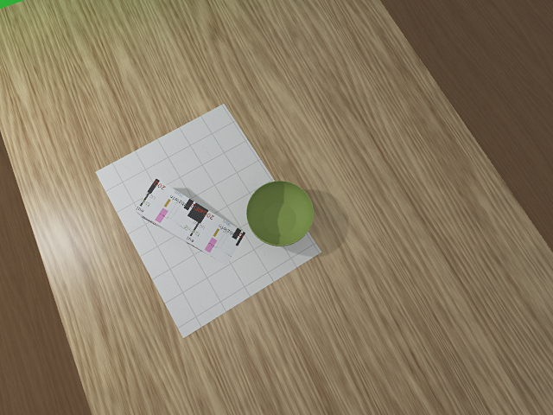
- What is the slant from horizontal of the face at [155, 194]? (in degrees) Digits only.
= 15
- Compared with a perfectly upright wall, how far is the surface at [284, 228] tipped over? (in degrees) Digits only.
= 89
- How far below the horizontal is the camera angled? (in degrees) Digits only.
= 73
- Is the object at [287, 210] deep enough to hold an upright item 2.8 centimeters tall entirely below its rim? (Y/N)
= Y.
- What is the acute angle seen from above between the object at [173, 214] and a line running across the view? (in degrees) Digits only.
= 29
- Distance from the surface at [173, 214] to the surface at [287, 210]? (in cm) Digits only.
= 22.3
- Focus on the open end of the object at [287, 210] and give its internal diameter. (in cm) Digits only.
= 12.5
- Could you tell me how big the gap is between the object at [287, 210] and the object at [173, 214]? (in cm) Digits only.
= 2.6
